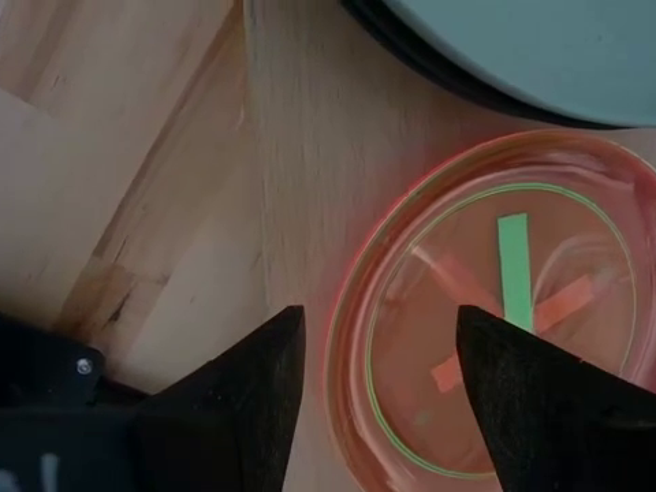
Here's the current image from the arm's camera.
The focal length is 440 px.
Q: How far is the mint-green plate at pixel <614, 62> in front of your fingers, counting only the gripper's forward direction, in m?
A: Looks like 0.029 metres.
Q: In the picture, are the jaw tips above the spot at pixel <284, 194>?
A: No.
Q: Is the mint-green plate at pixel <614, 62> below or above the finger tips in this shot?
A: In the shot, the mint-green plate at pixel <614, 62> is above the finger tips.
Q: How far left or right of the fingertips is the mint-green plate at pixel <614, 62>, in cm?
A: About 6.0 centimetres right.
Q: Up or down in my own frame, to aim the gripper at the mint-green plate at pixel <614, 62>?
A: Shift up.
